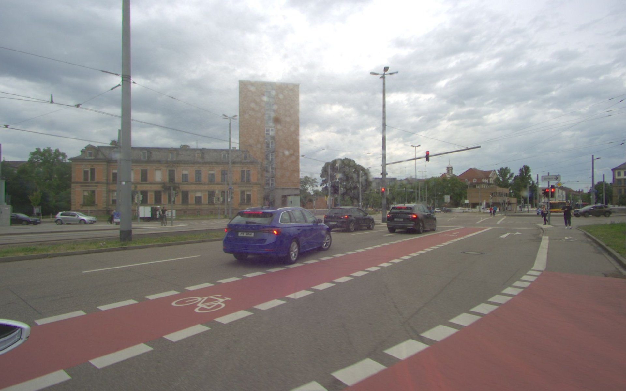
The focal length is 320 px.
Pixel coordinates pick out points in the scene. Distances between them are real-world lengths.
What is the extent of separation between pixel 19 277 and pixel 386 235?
1401cm

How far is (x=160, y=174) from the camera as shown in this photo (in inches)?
2566

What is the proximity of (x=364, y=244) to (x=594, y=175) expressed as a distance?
55428mm

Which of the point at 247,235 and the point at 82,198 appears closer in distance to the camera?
the point at 247,235

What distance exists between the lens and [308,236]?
30.6 feet

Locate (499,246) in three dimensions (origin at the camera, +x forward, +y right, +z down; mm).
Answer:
(12352, 7162, 1665)

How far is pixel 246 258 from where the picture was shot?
30.1ft

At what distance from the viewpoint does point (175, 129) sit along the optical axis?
17.4m

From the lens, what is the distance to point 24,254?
8786 mm

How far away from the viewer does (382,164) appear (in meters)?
30.2

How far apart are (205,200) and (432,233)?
56.2m

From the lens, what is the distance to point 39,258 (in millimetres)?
8790

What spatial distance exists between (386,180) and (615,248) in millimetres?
19926

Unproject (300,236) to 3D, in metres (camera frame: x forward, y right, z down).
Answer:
(8.75, -0.36, 0.92)

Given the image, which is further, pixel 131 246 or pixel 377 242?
pixel 377 242

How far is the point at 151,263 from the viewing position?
8194 millimetres

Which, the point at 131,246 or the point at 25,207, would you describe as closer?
the point at 131,246

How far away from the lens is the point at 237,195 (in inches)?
2624

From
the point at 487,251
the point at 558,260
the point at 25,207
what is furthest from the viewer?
the point at 25,207

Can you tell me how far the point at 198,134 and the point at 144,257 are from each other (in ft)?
36.4

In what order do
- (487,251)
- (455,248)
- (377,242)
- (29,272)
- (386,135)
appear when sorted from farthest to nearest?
(386,135) > (377,242) > (455,248) > (487,251) > (29,272)

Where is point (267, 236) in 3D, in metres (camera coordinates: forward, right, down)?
(7.61, -1.10, 0.79)

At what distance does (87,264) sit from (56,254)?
214cm
